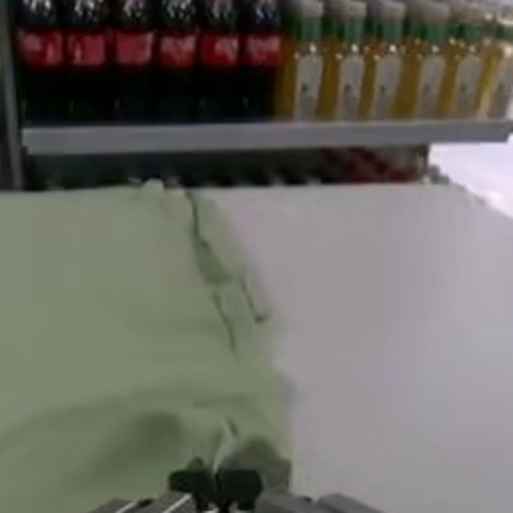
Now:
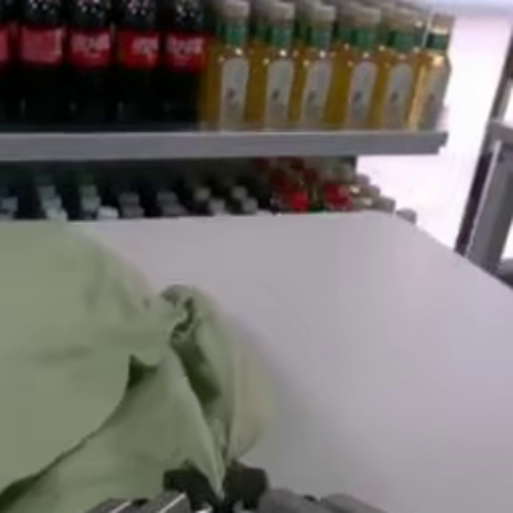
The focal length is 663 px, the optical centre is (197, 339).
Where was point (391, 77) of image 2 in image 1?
[461, 68]
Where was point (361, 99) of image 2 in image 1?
[431, 90]
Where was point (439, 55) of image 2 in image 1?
[509, 46]
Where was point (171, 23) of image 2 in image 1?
[251, 24]
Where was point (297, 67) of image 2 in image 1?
[368, 61]
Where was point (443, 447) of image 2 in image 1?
[473, 351]
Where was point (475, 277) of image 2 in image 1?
out of view
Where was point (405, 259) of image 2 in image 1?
[457, 220]
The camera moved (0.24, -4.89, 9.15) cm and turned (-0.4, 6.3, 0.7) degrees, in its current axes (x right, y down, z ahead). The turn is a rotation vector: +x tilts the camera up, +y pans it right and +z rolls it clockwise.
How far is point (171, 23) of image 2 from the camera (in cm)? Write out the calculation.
In image 1: (251, 24)
Lens distortion: small
Without the rotation = (251, 24) rotated by (0.4, -6.3, -0.7) degrees = (174, 19)
Parallax in y = 19 - 23 = -4 px, too small to triangulate
Depth ≈ 97.9 cm
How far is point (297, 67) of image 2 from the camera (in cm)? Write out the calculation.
In image 1: (368, 61)
Lens distortion: small
Without the rotation = (368, 61) rotated by (0.4, -6.3, -0.7) degrees = (289, 60)
Parallax in x = 289 - 297 = -8 px, too small to triangulate
Depth ≈ 106.3 cm
